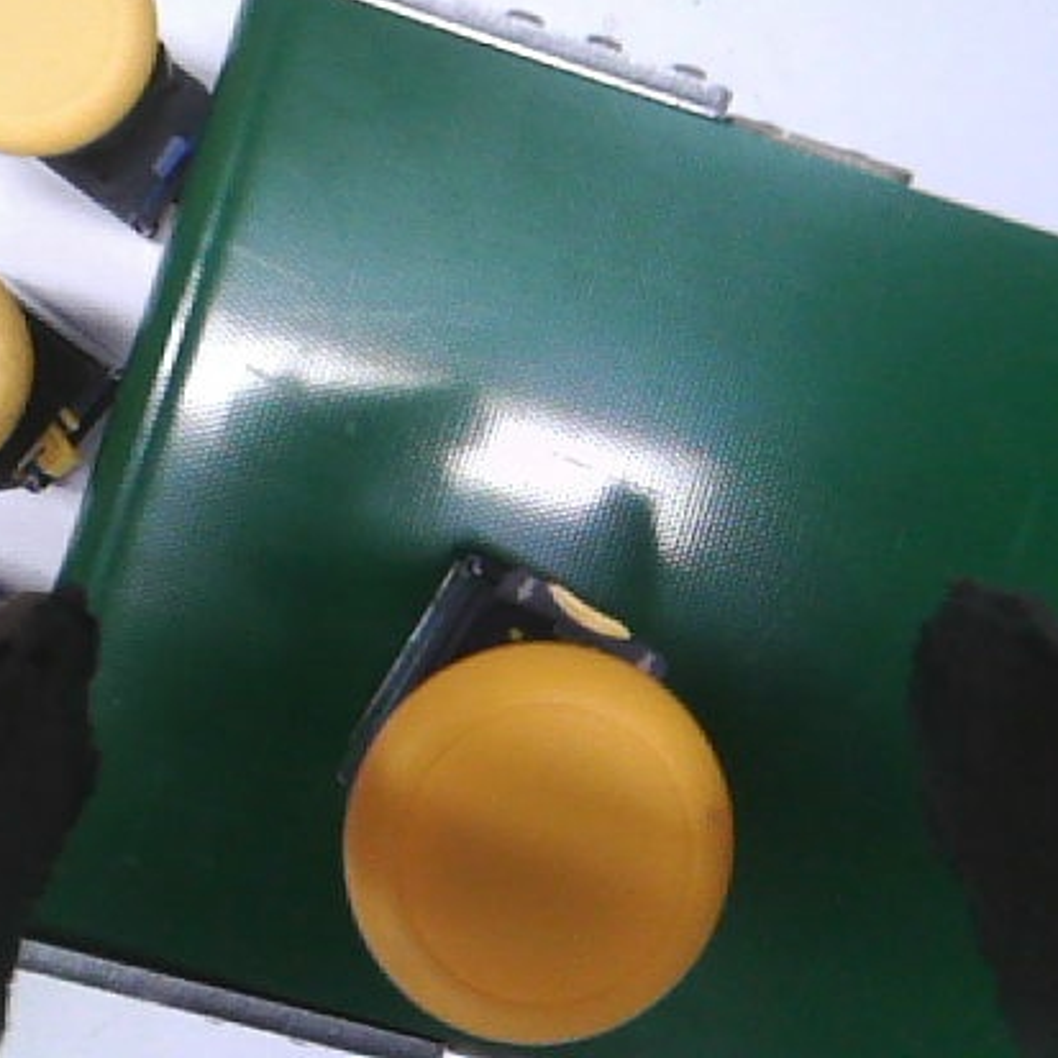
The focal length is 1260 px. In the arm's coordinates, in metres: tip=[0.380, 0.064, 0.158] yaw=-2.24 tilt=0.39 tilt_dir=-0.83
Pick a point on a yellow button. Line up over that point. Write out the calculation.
Yellow button: pixel (539, 841)
Going straight down, the gripper lands at: (491, 697)
Gap right in the image ≈ 0.005 m
Gap up in the image ≈ -0.015 m
Image right, in the arm's axes = (cos(yaw), sin(yaw)) = (cos(-2.24), sin(-2.24)) = (-0.620, -0.784)
Image up, in the arm's axes = (-sin(yaw), cos(yaw)) = (0.784, -0.620)
Move = gap right × image right + gap up × image up = 0.005 × (-0.620, -0.784) + (-0.015) × (0.784, -0.620) = (-0.015, 0.005) m
Target = tip + move = (0.380, 0.064) + (-0.015, 0.005) = (0.365, 0.069) m
Length of the move = √((-0.015)² + 0.005²) = 0.016 m
Already lined up (within 0.02 m)? 0.016 < 0.02, so yes
